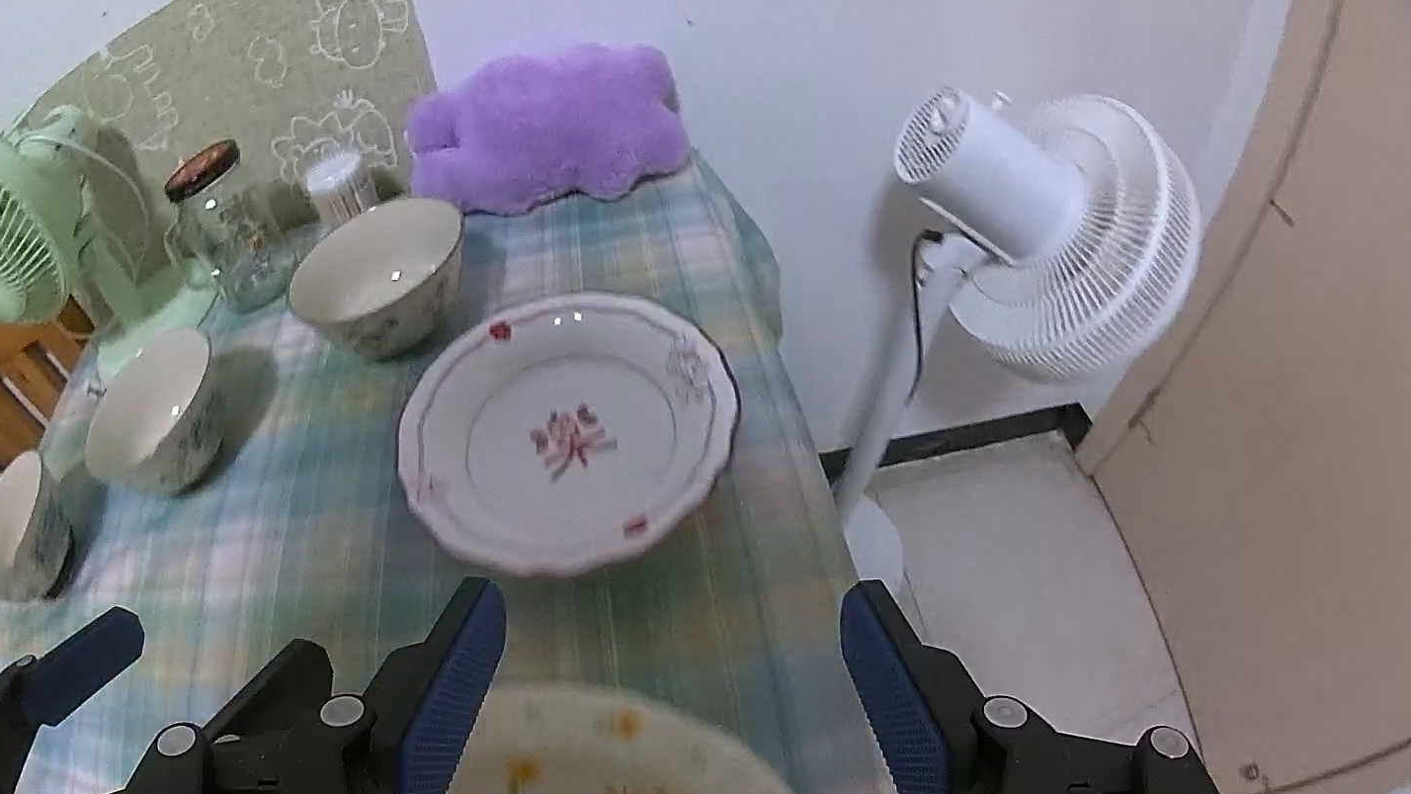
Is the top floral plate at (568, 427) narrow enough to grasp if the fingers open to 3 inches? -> No.
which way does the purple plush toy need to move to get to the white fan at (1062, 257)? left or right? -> right
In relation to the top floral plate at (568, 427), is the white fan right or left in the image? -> right
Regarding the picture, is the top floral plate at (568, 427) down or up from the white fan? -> down
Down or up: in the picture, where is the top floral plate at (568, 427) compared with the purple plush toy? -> down
